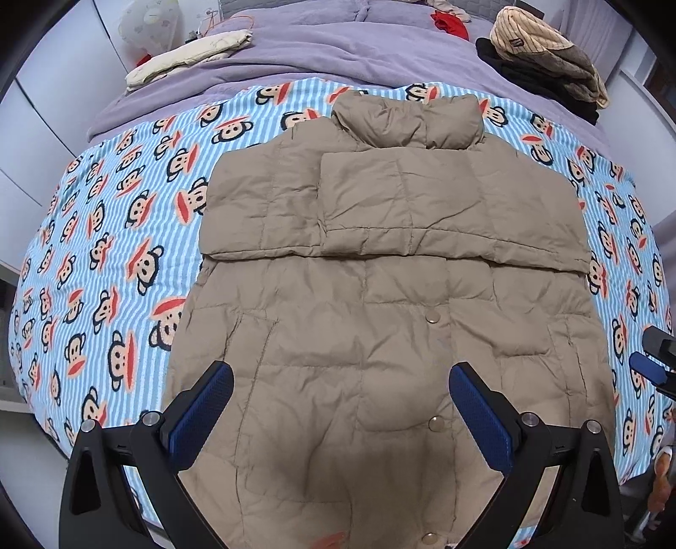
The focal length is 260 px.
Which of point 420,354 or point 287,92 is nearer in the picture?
point 420,354

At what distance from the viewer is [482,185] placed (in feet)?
0.875

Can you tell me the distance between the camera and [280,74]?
17.59 inches

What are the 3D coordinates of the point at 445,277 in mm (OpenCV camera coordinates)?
(109, -12, 257)

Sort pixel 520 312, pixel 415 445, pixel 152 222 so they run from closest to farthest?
pixel 415 445, pixel 520 312, pixel 152 222

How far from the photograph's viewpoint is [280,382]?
0.733ft

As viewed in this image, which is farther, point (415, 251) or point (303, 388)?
point (415, 251)

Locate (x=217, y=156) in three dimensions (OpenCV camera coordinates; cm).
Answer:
(-20.5, -22.0, 36.0)

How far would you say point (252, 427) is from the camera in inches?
8.05

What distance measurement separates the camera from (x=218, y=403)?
0.087 m

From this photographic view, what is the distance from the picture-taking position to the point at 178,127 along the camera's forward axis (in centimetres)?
41.2

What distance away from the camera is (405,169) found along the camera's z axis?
0.279 meters

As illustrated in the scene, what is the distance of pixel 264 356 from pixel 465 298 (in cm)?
21.2

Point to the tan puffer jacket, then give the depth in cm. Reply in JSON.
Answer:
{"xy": [380, 304], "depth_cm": 25.2}

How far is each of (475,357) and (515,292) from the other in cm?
9.1

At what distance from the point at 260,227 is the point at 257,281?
0.060m

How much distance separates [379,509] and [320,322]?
187 mm

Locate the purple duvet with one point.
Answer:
[338,50]

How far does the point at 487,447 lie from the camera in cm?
6.5

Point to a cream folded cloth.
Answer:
[190,55]
